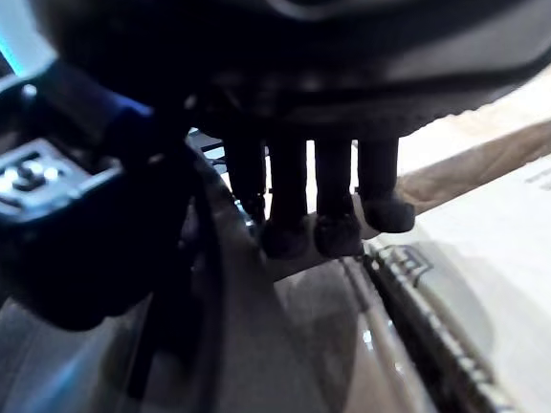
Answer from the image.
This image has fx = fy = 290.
1. Say the depth of the spot at (79, 381). Measure in centimeters. Digits only.
9.1
2. Estimate how far from the lens the spot at (466, 350) is. Measure in centimeters. Digits only.
9.5
3. Tell me the distance from the viewpoint to the spot at (243, 401). Measure in centimeters. Digits only.
4.6
4. Determine whether the spot at (463, 55) is positioned farther from the camera than the spot at (297, 254). (yes/no)
No
